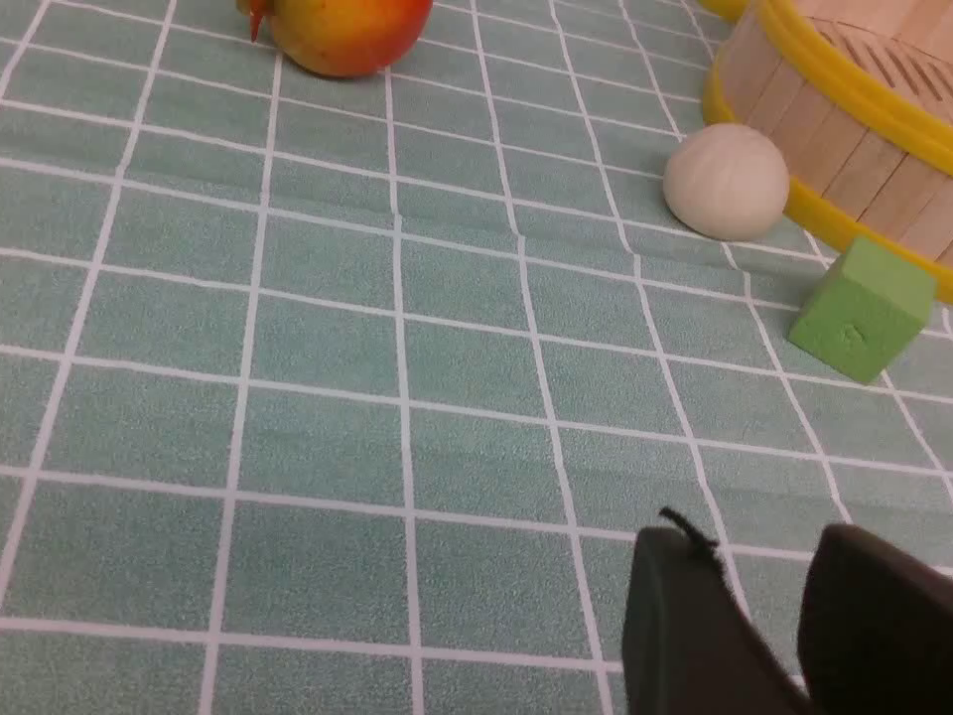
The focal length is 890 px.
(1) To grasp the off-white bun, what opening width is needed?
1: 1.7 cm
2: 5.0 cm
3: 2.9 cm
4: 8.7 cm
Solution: 2
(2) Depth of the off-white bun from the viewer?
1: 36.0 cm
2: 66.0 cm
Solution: 1
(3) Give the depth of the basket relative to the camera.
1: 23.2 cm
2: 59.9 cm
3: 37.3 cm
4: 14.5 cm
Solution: 3
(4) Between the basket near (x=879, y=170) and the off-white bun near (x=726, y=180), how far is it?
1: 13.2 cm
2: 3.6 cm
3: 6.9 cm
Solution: 3
